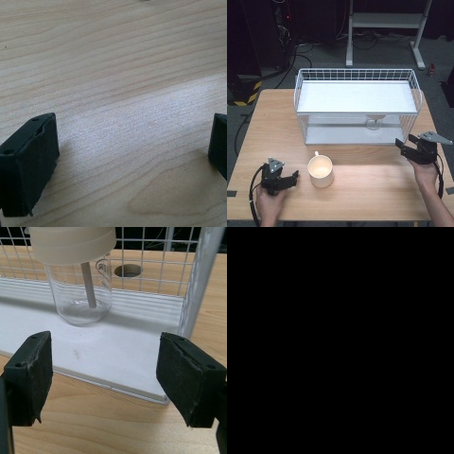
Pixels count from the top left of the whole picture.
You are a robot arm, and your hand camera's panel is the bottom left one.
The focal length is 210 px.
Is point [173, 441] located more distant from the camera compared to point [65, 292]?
No

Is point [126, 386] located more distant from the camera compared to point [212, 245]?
Yes

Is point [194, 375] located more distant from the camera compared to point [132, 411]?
No

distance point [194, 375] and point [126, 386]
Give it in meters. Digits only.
0.118

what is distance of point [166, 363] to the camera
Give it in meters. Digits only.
0.101

